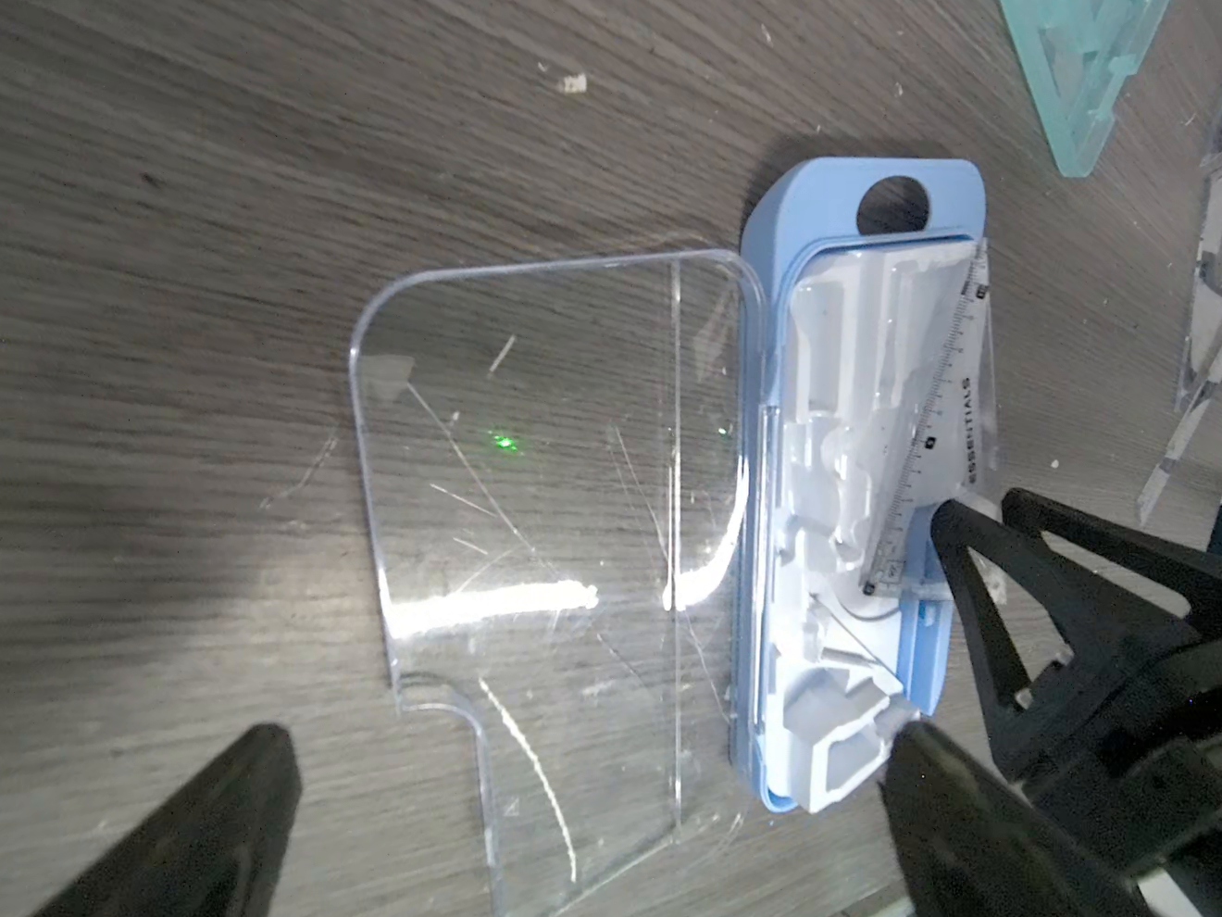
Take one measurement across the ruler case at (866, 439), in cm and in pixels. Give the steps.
True size ≈ 18.8 cm
Edges: (860, 785), (872, 157)
Apparent size = √((872 − 860)² + (785 − 157)²) = 628 px
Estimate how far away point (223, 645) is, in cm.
11.7
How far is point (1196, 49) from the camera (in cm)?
31.9
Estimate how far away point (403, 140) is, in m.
0.118
